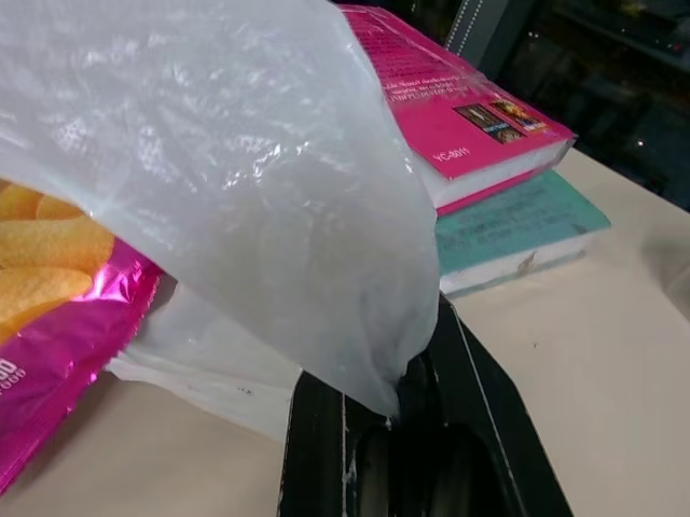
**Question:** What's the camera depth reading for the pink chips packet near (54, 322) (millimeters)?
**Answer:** 122 mm

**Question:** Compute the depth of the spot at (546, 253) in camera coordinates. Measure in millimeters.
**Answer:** 268 mm

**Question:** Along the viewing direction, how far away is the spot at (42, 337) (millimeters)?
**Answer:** 120 mm

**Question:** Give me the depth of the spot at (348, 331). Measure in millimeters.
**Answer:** 65 mm

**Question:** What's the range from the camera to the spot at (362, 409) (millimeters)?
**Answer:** 60 mm

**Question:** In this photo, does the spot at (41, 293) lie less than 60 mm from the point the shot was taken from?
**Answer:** Nope

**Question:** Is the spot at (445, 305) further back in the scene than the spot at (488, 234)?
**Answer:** Nope

